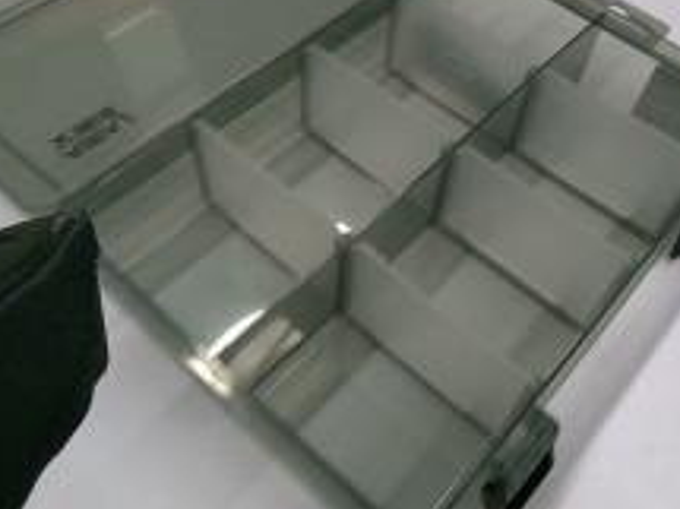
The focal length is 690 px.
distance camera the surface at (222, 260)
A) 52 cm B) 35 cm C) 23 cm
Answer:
C
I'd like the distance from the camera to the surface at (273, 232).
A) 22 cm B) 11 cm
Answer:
A
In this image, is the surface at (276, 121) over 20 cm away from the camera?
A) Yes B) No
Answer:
A
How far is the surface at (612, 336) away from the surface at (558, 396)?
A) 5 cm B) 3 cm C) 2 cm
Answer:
B
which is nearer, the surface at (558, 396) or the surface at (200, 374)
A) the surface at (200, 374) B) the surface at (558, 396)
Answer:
A
